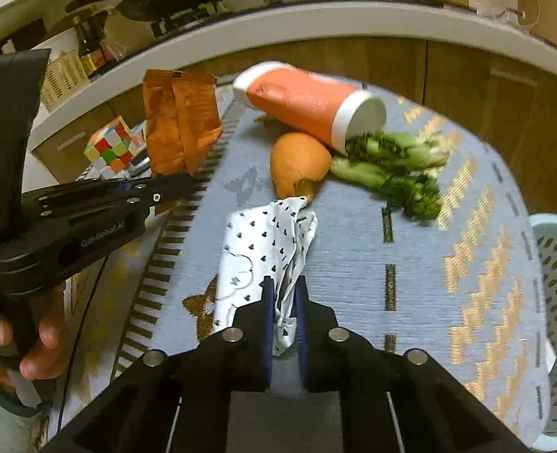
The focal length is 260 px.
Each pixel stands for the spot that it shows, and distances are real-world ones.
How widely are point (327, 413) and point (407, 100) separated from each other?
28.8 centimetres

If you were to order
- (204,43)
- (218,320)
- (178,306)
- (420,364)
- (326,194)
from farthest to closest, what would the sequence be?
(204,43), (326,194), (178,306), (218,320), (420,364)

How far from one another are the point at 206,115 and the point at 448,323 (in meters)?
0.22

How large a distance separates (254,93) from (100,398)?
0.22 metres

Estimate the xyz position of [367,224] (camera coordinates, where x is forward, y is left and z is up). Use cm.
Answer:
(15.2, -5.5, 0.1)

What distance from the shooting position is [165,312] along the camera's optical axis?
15.2 centimetres

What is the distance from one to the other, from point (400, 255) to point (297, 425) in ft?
0.35

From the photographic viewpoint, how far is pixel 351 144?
0.17 metres

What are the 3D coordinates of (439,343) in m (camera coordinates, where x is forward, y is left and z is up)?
(0.100, -0.081, -0.059)

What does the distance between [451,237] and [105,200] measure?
19.9 cm

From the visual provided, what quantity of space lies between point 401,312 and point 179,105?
7.59 inches

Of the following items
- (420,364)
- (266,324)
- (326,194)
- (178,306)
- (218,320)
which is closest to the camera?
(420,364)

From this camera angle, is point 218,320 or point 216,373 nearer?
point 216,373

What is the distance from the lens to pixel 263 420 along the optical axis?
10.1 cm

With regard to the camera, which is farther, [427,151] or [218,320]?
[427,151]

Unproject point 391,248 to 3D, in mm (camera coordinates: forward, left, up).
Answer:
(138, -66, -13)

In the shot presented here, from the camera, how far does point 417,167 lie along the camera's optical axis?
164 millimetres

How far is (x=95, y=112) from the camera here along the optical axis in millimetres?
401

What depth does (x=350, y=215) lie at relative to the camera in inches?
6.28

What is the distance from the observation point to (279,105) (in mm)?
181

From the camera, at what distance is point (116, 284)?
0.580 feet

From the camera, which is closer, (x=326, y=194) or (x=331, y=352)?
(x=331, y=352)

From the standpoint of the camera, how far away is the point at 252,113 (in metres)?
0.28
